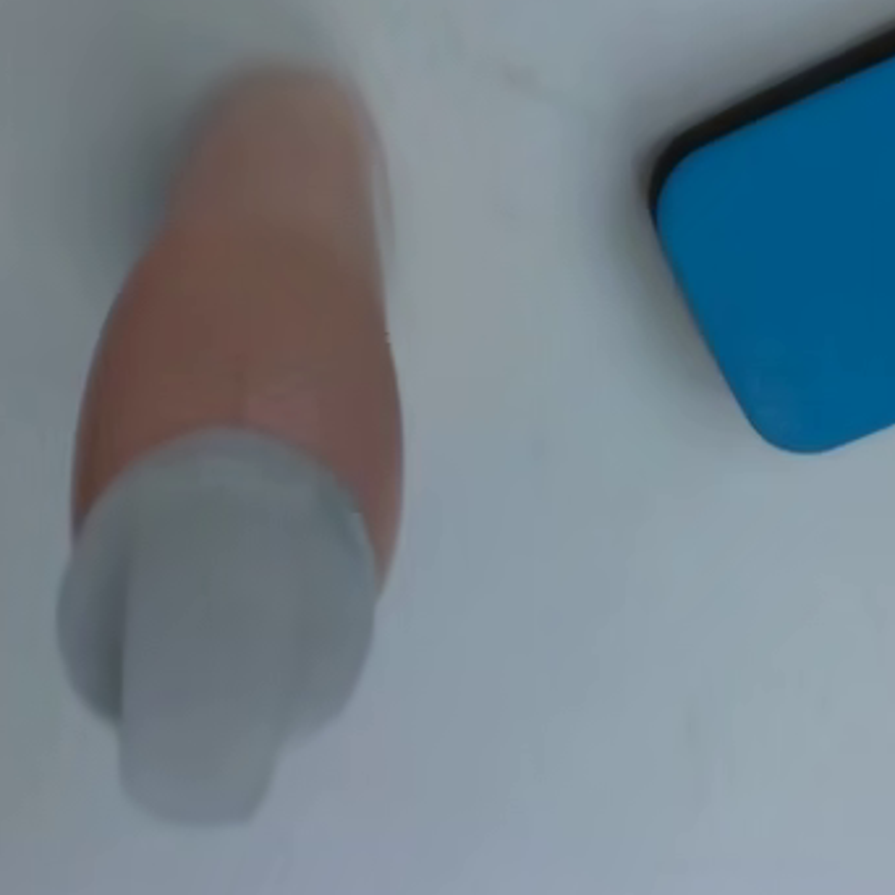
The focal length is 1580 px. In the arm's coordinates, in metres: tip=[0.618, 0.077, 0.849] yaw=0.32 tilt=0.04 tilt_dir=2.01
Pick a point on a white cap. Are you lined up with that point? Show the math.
White cap: at (215, 621)
Where the gripper would land: (394, 556)
Gap right in the image ≈ -0.016 m
Gap up in the image ≈ 0.000 m
Image right, in the arm's axes = (cos(yaw), sin(yaw)) = (cos(0.32), sin(0.32)) = (0.949, 0.315)
Image up, in the arm's axes = (-sin(yaw), cos(yaw)) = (-0.315, 0.949)
Move = gap right × image right + gap up × image up = -0.016 × (0.949, 0.315) + 0.000 × (-0.315, 0.949) = (-0.015, -0.005) m
Target = tip + move = (0.618, 0.077) + (-0.015, -0.005) = (0.603, 0.072) m
Length of the move = √((-0.015)² + (-0.005)²) = 0.016 m
Lined up (within 0.02 m)? 0.016 < 0.02, so yes
